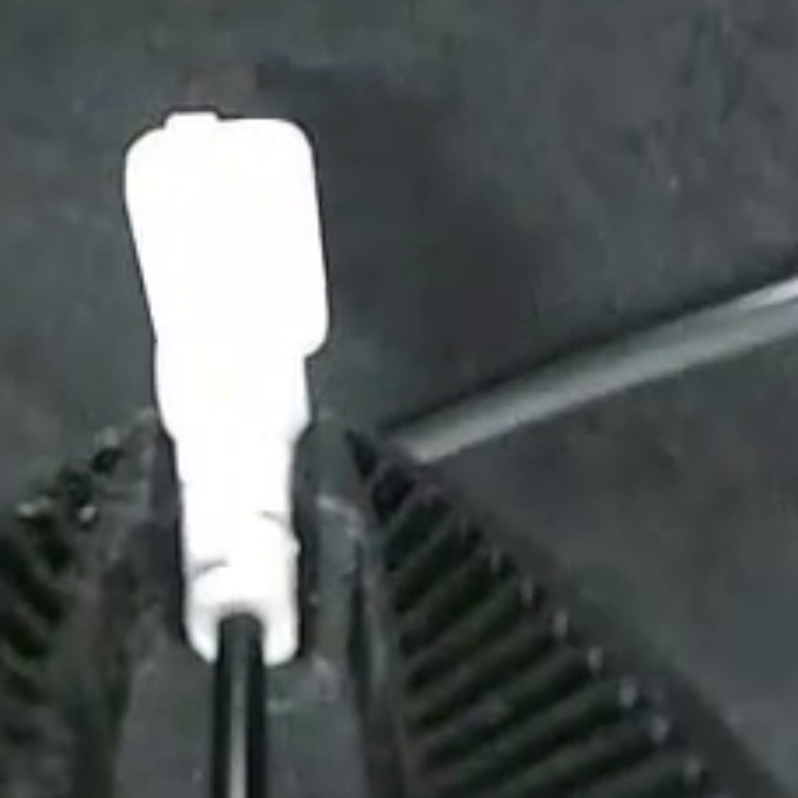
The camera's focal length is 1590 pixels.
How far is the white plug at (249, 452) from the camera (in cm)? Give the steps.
Physical size ≈ 4.2 cm
Edges: (212, 112), (270, 641)
Size in the image = sqrt((270 - 212)^2 + (641 - 112)^2) = 532 px
Distance = focal length * physical size / size in the image = 1590 * 4.2 / 532 = 12.6 cm
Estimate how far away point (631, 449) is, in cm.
15.7
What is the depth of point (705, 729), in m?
0.095
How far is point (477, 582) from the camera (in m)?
0.111
